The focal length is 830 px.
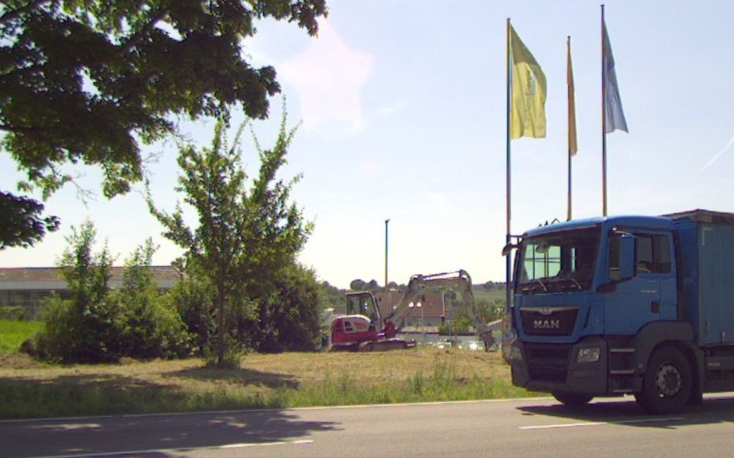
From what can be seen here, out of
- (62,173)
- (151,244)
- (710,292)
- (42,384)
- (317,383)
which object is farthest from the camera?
(151,244)

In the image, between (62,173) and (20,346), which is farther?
(20,346)

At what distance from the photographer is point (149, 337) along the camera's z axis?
3049 centimetres

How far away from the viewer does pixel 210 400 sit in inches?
538

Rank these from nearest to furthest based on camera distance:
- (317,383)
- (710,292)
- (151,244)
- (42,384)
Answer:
(710,292) → (42,384) → (317,383) → (151,244)

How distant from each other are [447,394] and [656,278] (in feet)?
13.9

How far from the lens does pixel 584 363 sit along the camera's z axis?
13.4 meters

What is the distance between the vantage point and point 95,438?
904 cm

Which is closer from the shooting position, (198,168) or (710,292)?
(710,292)

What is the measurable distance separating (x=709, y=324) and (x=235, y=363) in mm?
11363

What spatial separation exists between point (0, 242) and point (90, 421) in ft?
24.6

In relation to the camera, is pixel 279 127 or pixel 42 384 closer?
pixel 42 384

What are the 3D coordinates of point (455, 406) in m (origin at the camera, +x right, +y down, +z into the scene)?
(1.38, 2.66, 12.85)

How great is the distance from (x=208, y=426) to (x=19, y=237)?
28.0ft

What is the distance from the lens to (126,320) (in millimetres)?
29577

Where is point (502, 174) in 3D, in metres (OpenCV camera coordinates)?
(4.69, -1.77, 28.91)

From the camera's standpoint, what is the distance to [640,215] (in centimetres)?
1303

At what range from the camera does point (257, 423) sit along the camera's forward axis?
33.8 feet

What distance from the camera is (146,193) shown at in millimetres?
21107

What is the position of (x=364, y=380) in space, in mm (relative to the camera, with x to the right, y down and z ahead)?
(-50, 2797, 15811)

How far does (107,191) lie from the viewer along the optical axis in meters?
21.9

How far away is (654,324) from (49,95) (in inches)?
426

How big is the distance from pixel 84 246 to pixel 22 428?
69.1 feet
